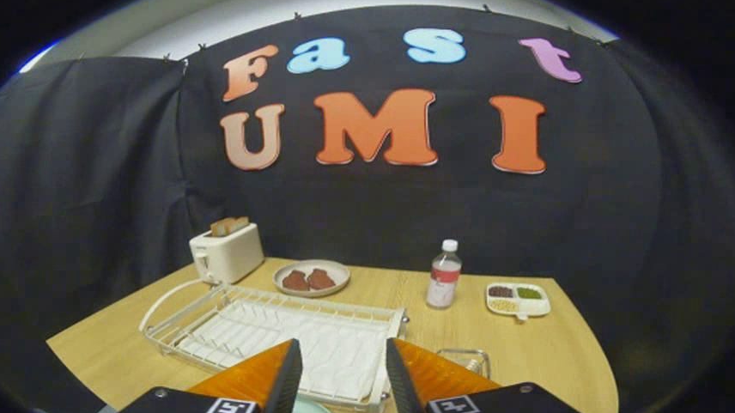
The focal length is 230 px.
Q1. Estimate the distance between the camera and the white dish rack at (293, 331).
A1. 44.1 centimetres

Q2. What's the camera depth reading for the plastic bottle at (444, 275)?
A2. 49.2 centimetres

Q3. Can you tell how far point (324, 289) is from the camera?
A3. 57.8 centimetres

